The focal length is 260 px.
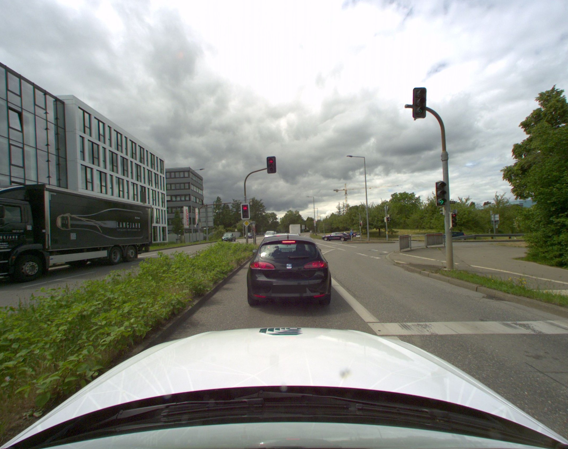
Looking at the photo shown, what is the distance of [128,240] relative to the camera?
14050 millimetres

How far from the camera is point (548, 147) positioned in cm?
1028

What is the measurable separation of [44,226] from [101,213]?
108 inches

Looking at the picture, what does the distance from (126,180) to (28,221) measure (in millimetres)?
35545

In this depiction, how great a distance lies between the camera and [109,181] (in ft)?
121

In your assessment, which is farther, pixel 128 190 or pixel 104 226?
pixel 128 190

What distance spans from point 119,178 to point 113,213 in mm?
30927

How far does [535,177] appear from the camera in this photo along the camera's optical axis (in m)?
10.6

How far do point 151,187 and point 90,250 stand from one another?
1633 inches

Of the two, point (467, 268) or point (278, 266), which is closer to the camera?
point (278, 266)

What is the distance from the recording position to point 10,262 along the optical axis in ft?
27.1

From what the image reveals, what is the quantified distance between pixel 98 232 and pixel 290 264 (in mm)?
11322

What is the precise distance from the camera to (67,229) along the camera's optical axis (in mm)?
10125

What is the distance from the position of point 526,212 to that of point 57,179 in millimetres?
42349

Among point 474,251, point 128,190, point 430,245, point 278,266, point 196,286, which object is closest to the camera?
point 278,266

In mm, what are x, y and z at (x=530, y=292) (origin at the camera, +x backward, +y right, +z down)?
(-5342, 5030, 1367)

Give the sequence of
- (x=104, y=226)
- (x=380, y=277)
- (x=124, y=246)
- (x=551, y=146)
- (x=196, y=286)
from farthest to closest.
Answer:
(x=124, y=246)
(x=104, y=226)
(x=551, y=146)
(x=380, y=277)
(x=196, y=286)

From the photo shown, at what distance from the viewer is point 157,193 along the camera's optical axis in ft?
168

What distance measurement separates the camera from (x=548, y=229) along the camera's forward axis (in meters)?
10.7

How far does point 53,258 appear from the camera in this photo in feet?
32.0

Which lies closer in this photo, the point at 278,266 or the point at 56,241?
the point at 278,266

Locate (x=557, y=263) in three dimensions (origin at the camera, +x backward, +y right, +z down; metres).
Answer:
(-10.33, 10.73, 1.52)

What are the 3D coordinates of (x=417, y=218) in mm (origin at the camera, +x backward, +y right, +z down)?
(-50626, 26002, -1010)
